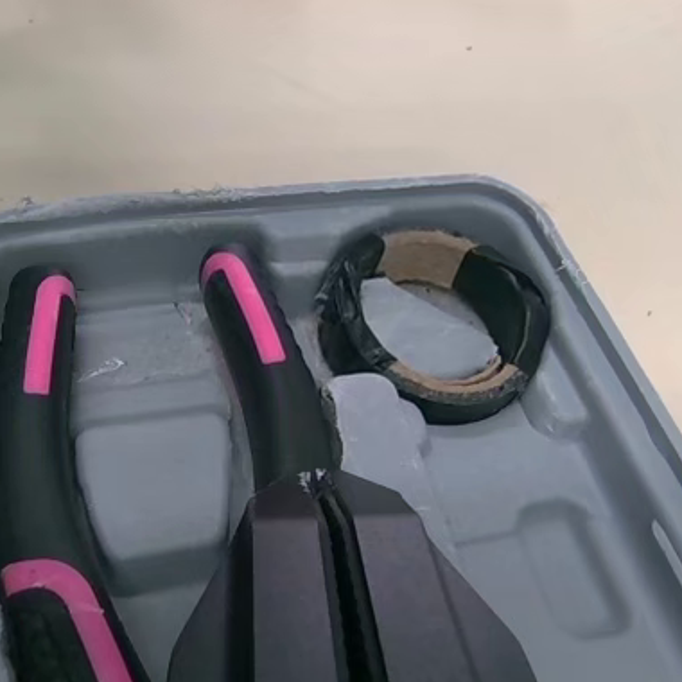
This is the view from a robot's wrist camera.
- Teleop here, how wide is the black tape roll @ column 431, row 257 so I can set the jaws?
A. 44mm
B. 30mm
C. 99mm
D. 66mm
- A
